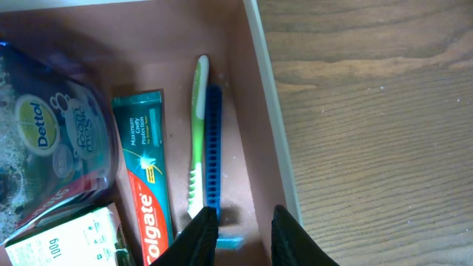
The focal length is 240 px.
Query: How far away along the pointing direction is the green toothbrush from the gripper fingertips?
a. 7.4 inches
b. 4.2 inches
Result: b.
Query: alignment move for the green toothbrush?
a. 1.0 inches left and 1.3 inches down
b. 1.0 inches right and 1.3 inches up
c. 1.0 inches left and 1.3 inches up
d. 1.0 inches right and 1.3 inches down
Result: c.
